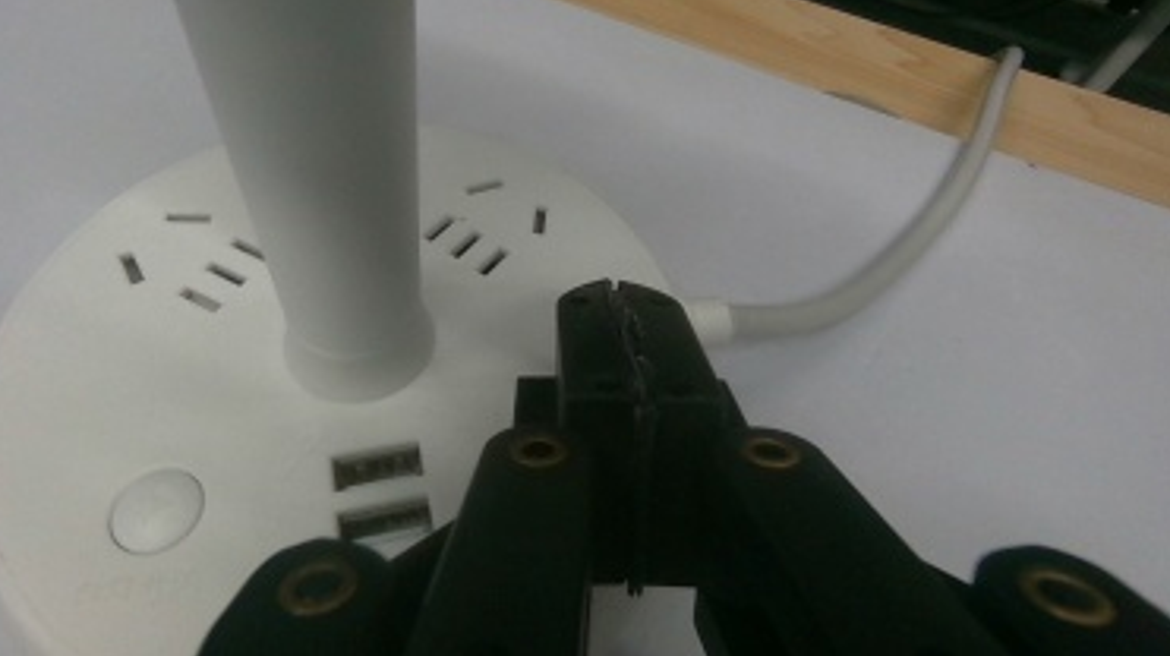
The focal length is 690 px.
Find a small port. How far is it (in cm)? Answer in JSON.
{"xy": [389, 462], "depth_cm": 10.2}
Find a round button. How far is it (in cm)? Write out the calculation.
Position in the image: (159, 506)
Endpoints: (111, 512), (200, 512)
Apparent size = 200 - 111 = 89 px
Actual size ≈ 1.2 cm
Depth = focal length × actual size / apparent size = 690 × 1.2 / 89 = 9.3 cm
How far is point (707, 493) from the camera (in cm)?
7.3
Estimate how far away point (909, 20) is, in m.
1.583
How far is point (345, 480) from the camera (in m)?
0.100
